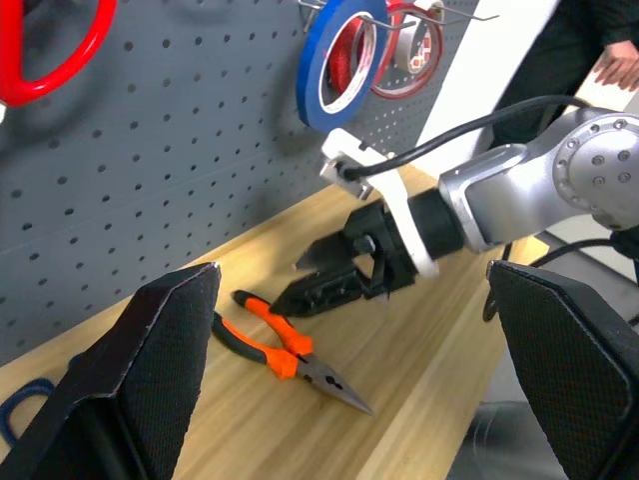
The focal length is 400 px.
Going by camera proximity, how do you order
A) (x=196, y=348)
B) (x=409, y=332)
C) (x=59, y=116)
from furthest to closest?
(x=409, y=332)
(x=59, y=116)
(x=196, y=348)

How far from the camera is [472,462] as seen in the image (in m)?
0.406

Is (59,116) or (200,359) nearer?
(200,359)

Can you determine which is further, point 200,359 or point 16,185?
point 16,185

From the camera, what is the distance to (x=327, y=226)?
1.553 feet

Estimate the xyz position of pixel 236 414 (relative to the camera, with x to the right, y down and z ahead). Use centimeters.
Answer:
(-6.1, 12.9, 29.6)

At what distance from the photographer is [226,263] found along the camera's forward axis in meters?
0.397

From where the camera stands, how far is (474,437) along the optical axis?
0.415 m

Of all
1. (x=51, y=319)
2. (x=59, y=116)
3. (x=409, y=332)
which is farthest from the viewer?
(x=409, y=332)

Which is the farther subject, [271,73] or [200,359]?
[271,73]

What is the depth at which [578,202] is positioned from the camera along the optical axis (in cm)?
22.5

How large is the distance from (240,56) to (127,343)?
0.290 m

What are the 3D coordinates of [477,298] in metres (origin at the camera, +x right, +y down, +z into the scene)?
(0.188, 0.064, 0.456)

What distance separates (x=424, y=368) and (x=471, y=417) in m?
0.056

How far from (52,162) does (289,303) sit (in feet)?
0.630

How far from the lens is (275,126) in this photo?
392mm

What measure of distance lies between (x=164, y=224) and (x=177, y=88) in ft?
0.413

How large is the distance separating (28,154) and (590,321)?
275 mm

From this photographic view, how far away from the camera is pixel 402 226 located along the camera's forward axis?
0.261 meters

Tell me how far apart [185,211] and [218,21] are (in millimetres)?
165

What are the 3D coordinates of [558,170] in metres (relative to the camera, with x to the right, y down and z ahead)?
(0.138, -0.042, 0.221)

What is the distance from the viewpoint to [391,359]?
365mm

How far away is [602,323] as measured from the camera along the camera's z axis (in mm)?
68
